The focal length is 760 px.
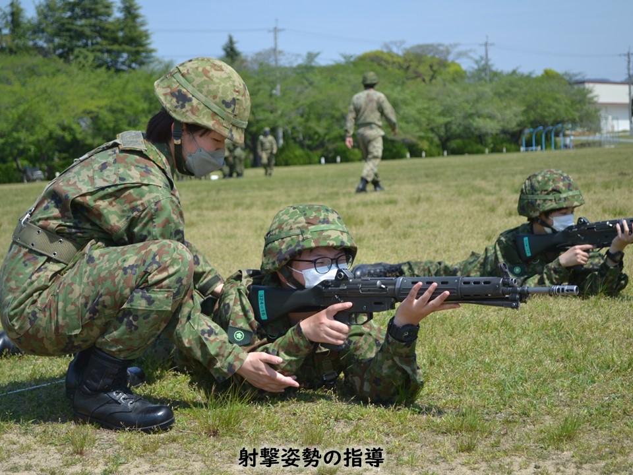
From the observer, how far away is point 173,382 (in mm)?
4799

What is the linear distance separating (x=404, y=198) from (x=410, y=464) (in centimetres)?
1261

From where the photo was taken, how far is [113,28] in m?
66.4

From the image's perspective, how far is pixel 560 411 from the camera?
3.99m

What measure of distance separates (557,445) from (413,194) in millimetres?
13290

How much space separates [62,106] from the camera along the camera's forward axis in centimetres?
4817

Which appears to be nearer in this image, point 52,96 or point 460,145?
point 52,96

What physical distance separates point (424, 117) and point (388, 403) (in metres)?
72.5

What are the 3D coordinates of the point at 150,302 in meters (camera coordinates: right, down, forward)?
(-0.83, 0.32, 3.80)

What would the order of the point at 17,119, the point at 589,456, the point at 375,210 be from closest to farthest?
the point at 589,456 → the point at 375,210 → the point at 17,119

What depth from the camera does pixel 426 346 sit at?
17.3 ft

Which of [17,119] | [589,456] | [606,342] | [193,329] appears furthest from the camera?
[17,119]

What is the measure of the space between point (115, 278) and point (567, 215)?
4.17 metres

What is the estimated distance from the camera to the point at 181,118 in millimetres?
4054

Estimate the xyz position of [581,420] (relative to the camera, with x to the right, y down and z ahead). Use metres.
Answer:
(1.31, 0.91, 3.80)

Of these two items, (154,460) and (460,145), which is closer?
(154,460)

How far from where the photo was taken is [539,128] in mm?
76154

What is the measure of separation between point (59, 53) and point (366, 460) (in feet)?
230

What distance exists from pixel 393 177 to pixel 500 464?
2262cm

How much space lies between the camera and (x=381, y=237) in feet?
34.3

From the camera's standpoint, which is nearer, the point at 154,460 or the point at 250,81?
the point at 154,460

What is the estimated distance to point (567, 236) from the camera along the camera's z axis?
20.9 feet

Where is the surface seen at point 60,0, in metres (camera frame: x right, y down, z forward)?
(-22.97, -21.19, 68.41)
